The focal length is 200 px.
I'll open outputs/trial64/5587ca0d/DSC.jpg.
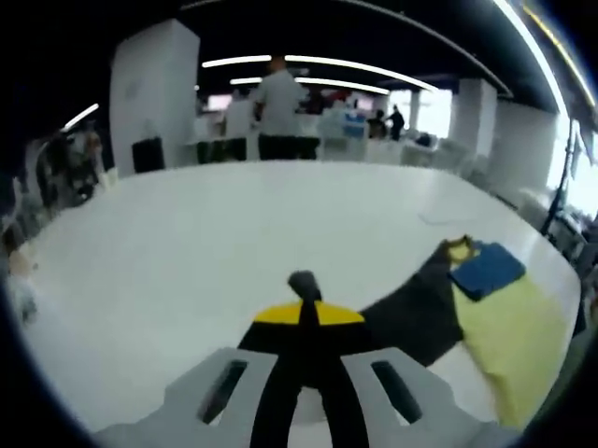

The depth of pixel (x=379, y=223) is 45.5 centimetres.
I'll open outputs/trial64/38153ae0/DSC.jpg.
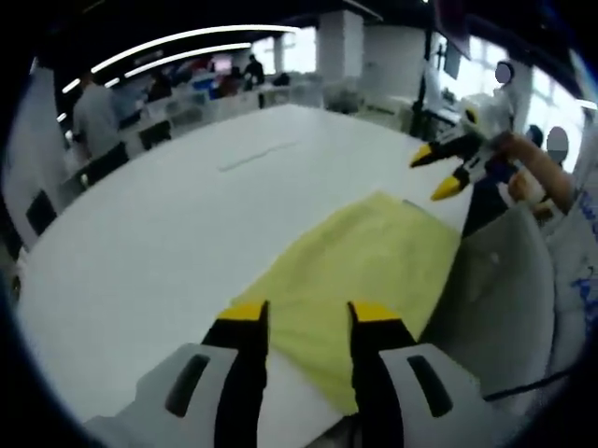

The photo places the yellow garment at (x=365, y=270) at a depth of 27.1 centimetres.
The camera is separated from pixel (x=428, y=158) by 27.4 centimetres.
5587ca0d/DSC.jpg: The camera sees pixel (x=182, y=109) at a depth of 203.4 centimetres.
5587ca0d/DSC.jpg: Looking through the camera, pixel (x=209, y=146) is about 302.2 centimetres away.
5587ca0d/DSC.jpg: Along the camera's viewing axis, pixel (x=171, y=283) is 25.6 centimetres out.
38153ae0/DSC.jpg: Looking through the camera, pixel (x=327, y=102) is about 322.4 centimetres away.
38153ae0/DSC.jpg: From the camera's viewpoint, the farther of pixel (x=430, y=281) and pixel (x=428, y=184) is pixel (x=428, y=184).
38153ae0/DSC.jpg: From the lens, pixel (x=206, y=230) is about 34.5 centimetres away.
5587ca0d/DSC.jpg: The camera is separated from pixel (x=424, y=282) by 28.0 centimetres.
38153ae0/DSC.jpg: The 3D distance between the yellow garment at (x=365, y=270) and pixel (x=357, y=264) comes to 1.5 centimetres.
